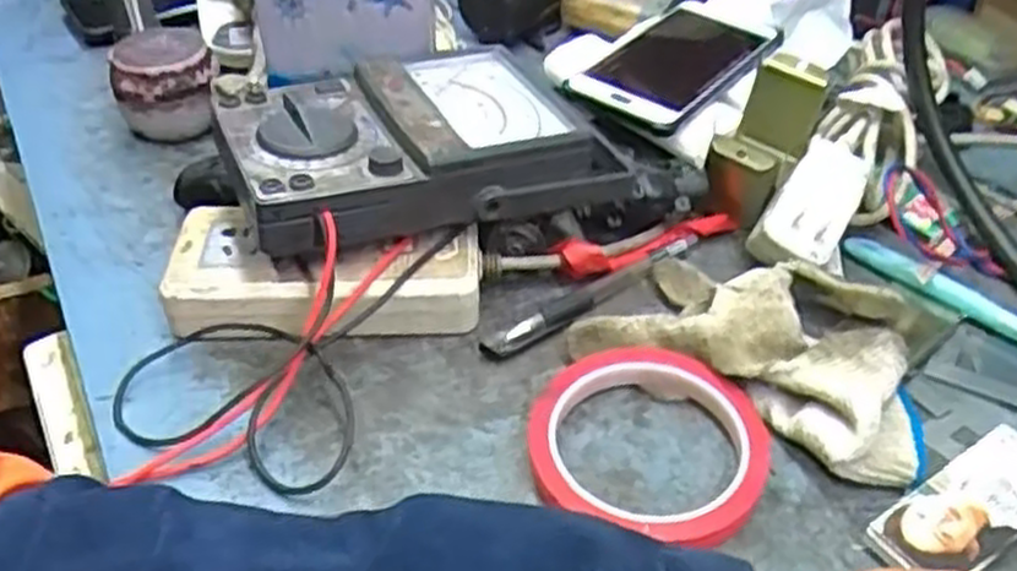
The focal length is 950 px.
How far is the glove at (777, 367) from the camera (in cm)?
43.6
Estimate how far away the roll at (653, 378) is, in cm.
39.9
